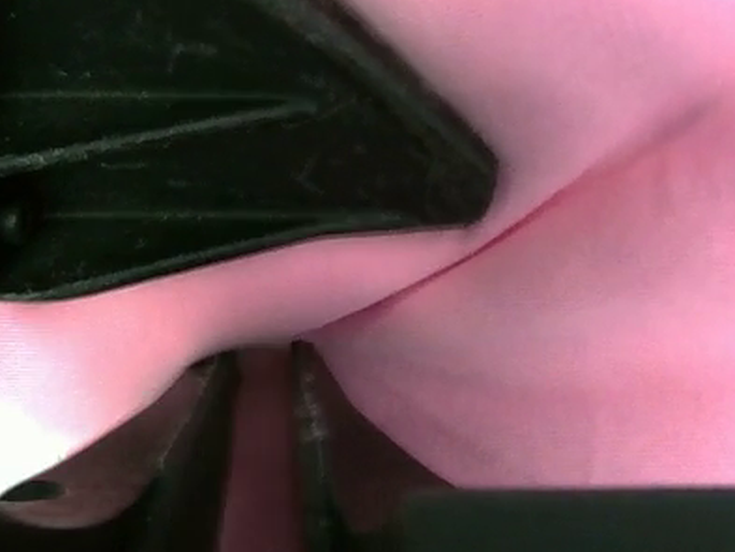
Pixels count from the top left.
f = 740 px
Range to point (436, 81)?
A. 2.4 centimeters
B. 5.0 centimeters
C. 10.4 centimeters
C.
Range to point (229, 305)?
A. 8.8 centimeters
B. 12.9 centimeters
B.
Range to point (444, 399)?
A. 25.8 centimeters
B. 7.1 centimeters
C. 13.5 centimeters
C.
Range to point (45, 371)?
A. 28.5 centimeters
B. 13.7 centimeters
B.
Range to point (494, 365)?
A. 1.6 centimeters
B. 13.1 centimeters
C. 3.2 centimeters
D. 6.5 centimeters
B.
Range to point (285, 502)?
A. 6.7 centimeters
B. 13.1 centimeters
B.
